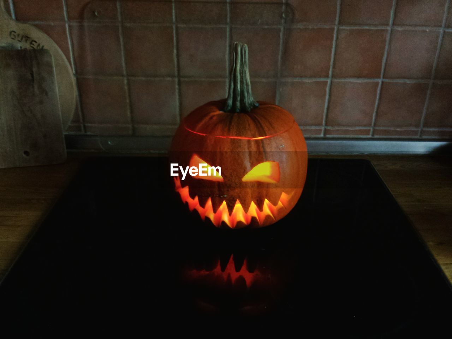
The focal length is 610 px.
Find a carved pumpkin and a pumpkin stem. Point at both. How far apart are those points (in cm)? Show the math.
Carved pumpkin: pixel (241, 156), depth ≈ 94.1 cm
Pumpkin stem: pixel (240, 82), depth ≈ 98.1 cm
Difference across the image ≈ 12.1 cm
Depth difference = 98.1 - 94.1 = 4.0 cm
Total distance = sqrt(difference across the image^2 + depth difference^2) = sqrt(12.1^2 + 4.0^2) = 12.7 cm
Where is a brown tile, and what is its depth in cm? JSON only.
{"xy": [411, 54], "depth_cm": 117.4}
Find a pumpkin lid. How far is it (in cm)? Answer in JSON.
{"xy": [239, 109], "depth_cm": 99.1}
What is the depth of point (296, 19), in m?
1.147
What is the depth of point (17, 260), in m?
0.940
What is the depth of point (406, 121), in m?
1.243
